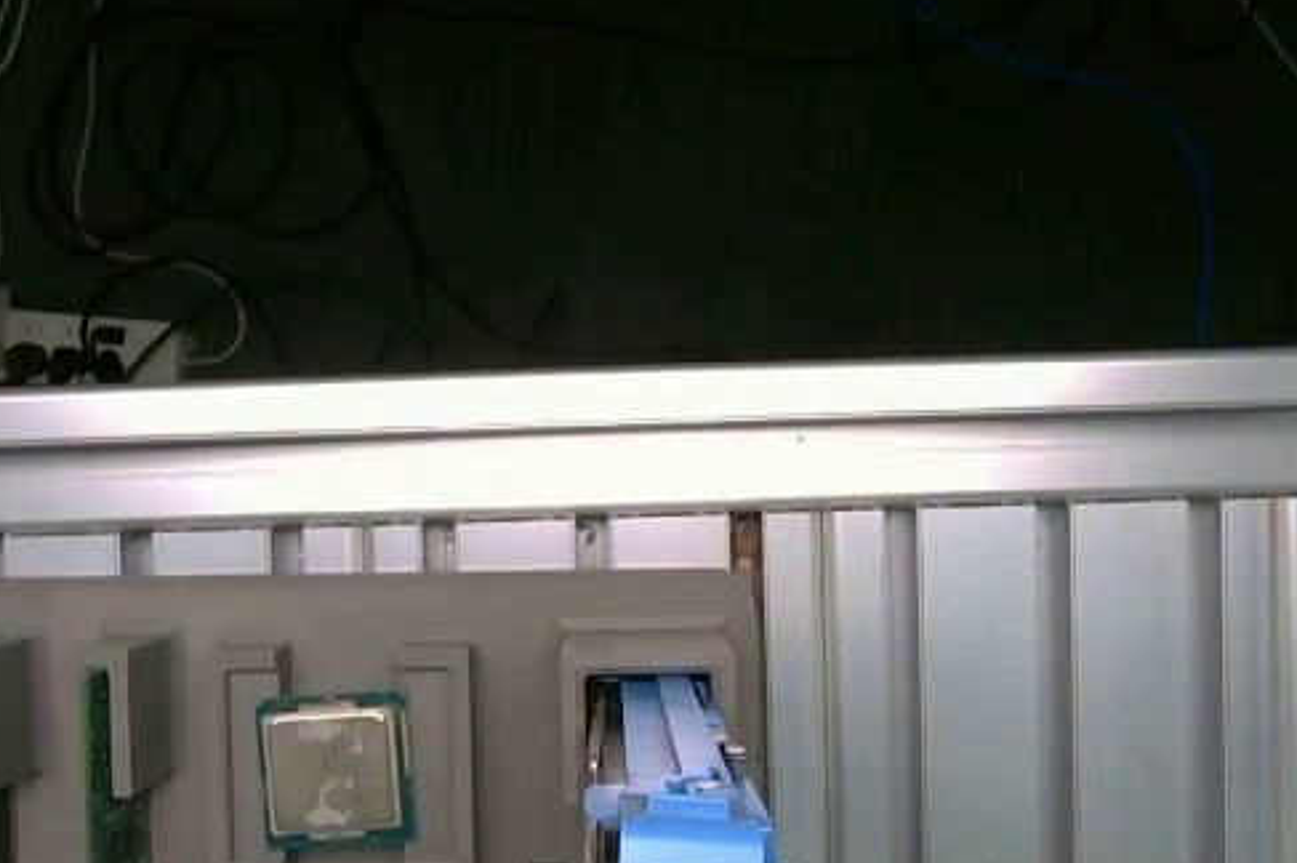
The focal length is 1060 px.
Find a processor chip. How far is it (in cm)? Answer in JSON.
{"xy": [336, 749], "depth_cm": 25.5}
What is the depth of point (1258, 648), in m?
0.274
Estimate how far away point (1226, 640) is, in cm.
27.4
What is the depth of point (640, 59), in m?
1.092
